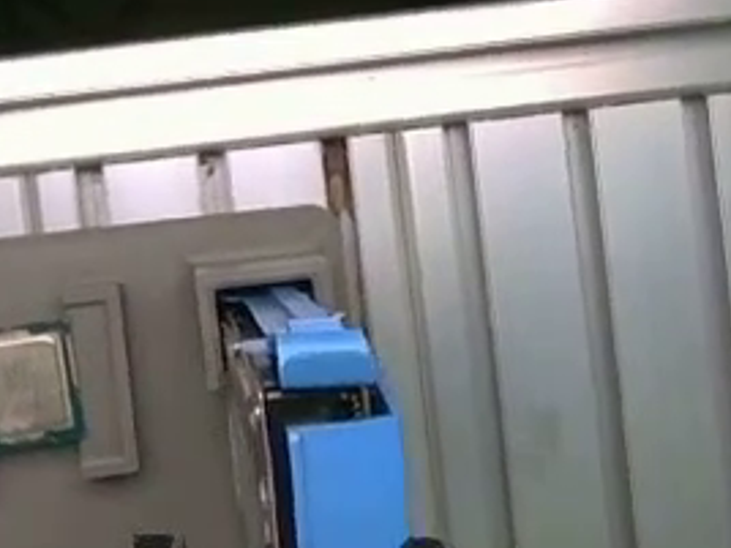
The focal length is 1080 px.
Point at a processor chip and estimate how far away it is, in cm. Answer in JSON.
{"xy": [15, 372], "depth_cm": 32.9}
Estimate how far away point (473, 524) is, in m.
0.35
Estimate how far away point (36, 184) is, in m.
0.35
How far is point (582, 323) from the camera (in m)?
0.35
